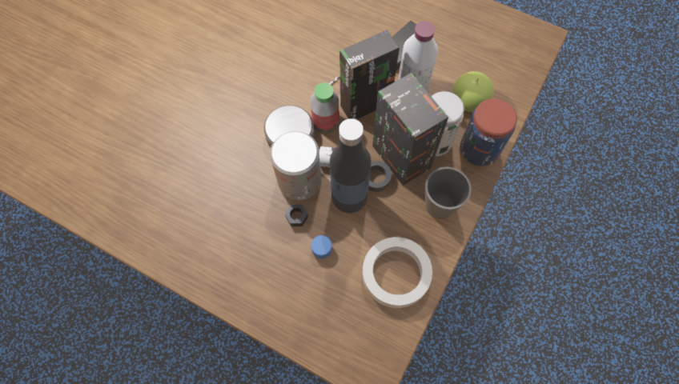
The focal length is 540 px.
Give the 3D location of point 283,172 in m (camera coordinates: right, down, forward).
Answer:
(-0.083, -0.029, 0.806)

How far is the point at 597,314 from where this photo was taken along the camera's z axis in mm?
1485

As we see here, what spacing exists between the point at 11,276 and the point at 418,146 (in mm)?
1319

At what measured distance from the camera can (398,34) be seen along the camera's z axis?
3.285 ft

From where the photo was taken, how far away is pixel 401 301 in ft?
2.676

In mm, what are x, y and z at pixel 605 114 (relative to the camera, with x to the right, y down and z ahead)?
(842, -244, 1719)

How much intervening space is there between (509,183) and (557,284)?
321 millimetres

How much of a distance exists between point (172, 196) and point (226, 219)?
10.2cm

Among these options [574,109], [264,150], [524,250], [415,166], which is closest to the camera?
[415,166]

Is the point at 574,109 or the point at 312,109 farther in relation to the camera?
the point at 574,109

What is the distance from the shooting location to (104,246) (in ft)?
2.878

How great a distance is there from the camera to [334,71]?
3.278 feet

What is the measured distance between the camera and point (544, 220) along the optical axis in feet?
5.210

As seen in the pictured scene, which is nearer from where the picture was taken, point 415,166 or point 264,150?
point 415,166

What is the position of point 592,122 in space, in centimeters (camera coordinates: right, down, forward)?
(79.4, -21.8, 170.8)

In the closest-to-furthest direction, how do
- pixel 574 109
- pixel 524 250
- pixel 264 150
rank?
pixel 264 150
pixel 524 250
pixel 574 109

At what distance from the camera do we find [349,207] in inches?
34.27

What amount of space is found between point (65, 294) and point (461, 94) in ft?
4.029

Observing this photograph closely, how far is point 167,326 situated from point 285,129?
0.830 m

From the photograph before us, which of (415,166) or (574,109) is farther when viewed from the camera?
(574,109)

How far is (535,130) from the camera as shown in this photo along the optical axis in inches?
66.91

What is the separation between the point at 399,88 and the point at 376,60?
0.234 ft

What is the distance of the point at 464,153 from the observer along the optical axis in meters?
0.916
